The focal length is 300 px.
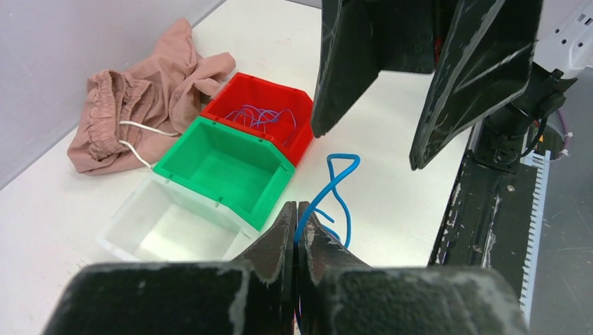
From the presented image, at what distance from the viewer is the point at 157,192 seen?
460mm

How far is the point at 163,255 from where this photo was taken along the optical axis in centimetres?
45.5

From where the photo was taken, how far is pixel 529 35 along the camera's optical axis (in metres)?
0.14

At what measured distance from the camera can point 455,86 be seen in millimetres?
138

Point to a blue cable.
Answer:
(325, 190)

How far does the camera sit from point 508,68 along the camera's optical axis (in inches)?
6.11

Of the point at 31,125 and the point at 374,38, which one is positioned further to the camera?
the point at 31,125

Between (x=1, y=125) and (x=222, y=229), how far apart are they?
43.4cm

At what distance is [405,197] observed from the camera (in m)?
0.49

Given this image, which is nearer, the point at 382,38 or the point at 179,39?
the point at 382,38

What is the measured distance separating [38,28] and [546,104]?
831mm

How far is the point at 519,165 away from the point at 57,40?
2.794 feet

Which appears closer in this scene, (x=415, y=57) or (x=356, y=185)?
(x=415, y=57)

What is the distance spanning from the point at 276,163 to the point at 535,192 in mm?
422

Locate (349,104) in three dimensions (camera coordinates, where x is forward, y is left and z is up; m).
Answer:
(0.196, -0.031, 0.042)

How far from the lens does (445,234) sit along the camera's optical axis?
45.6 cm

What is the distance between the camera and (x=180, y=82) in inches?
23.68

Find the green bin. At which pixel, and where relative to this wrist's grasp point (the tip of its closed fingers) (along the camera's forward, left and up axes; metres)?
[224,167], offset (0.388, 0.135, 0.020)

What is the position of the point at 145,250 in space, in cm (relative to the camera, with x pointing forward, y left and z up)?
(46.1, 24.0, -12.7)
